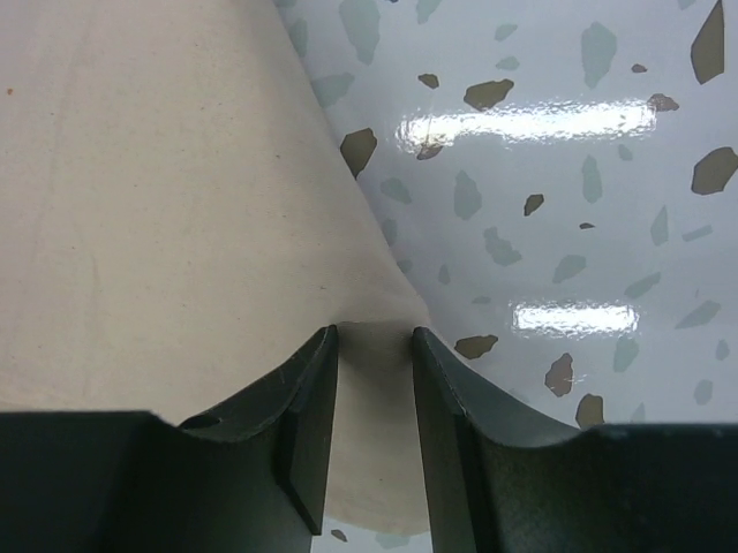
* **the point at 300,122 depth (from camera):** 7.0 inches
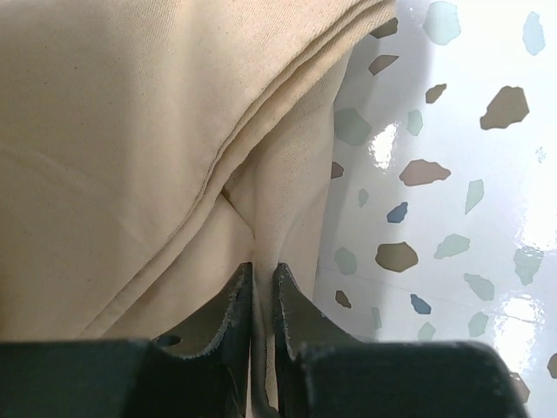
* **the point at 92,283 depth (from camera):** 6.8 inches
